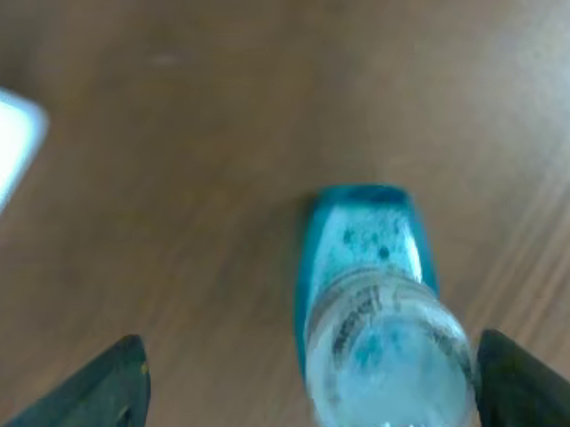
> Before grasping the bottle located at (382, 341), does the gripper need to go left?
no
